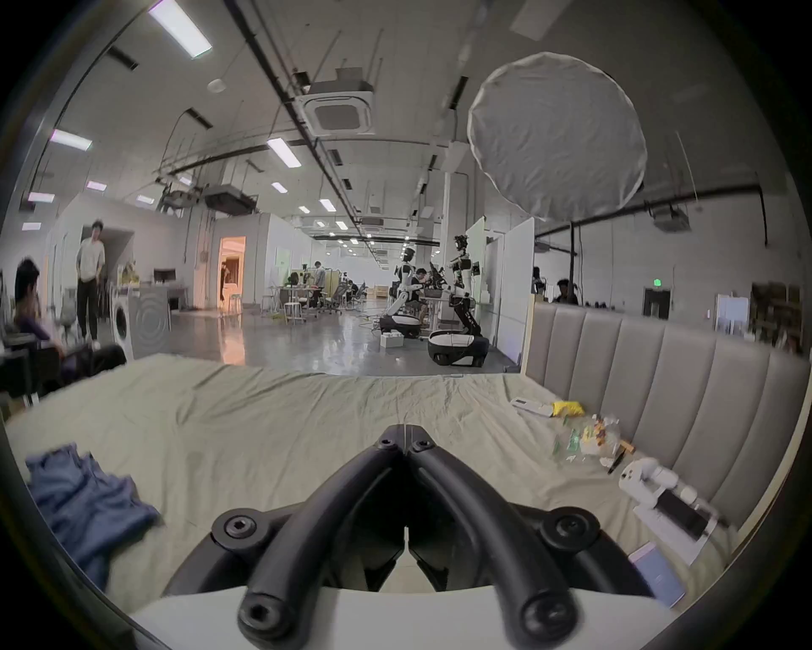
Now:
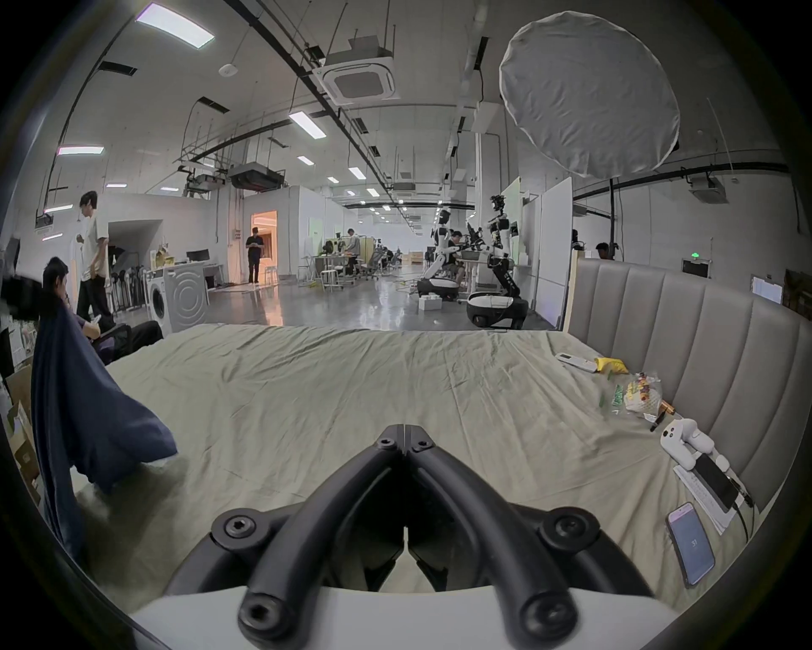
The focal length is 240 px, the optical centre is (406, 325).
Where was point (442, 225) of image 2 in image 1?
[406, 262]
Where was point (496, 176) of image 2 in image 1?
[462, 214]
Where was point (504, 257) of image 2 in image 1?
[465, 296]
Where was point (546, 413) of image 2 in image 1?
[497, 465]
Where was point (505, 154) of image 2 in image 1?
[472, 193]
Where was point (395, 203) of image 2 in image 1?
[363, 237]
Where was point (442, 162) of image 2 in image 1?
[411, 198]
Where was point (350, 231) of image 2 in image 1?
[317, 264]
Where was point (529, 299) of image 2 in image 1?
[490, 337]
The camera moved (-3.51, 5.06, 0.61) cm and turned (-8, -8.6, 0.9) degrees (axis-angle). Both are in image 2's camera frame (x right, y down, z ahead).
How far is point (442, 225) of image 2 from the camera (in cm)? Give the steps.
Match in image 1: (406, 262)
Lens distortion: small
Without the rotation = (406, 262) rotated by (8, 8.6, -0.9) degrees = (442, 223)
Parallax in y = 223 - 225 = -2 px, too small to triangulate
Estimated depth ≈ 379.2 cm
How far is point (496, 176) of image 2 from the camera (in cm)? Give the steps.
Match in image 1: (462, 214)
Lens distortion: too large to triangulate
Estimated depth ≈ 489.1 cm
